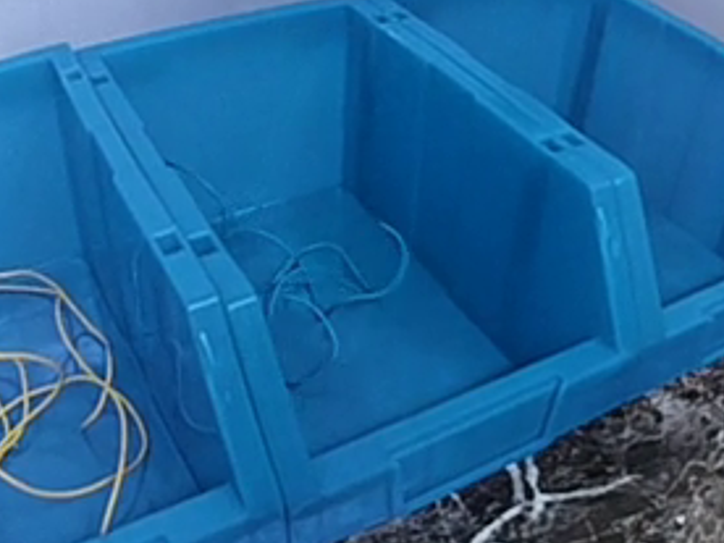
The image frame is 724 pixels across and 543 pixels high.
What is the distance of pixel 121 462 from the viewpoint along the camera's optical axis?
318 millimetres

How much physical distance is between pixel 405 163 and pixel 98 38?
0.257 meters

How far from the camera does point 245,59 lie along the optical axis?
0.438m

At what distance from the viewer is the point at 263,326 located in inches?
10.64

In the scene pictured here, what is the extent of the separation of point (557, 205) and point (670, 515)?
13.3 centimetres

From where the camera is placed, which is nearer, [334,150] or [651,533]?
[651,533]

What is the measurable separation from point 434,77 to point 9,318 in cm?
22.8

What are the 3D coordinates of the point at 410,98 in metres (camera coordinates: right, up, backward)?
(0.022, 0.081, -0.418)

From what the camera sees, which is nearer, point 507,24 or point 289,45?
point 289,45

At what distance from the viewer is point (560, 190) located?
1.104 ft

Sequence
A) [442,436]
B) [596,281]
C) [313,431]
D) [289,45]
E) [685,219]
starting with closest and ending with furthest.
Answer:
1. [442,436]
2. [596,281]
3. [313,431]
4. [289,45]
5. [685,219]

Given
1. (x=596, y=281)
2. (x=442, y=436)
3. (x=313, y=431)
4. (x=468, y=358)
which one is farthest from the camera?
(x=468, y=358)

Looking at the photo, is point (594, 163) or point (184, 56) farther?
point (184, 56)

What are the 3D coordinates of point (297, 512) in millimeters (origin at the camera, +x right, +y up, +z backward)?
(-22, -77, -282)

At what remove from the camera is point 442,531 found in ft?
1.096

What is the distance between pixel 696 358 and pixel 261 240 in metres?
0.229

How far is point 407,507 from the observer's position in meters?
0.313

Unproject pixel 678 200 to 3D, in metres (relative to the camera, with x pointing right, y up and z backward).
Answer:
(0.177, 0.041, -0.483)

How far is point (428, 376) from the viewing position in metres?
0.396

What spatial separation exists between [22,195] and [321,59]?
16.5cm

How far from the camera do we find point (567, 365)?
12.88 inches

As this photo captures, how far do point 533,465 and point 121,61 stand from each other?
259mm

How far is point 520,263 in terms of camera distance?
0.374 metres
